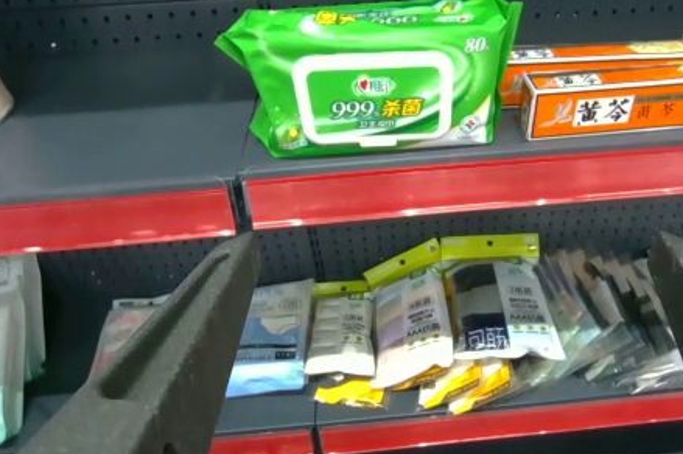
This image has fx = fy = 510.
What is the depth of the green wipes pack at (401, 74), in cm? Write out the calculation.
True span ≈ 18.1 cm
Edge pixels: (257, 86), (504, 66)
Apparent span = √((504 - 257)² + (86 - 66)²) = 248 px
Depth = focal length × true span / apparent span = 510 × 18.1 / 248 = 37.2 cm
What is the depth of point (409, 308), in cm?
75.0
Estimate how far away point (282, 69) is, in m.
0.360
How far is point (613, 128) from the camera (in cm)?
42.7
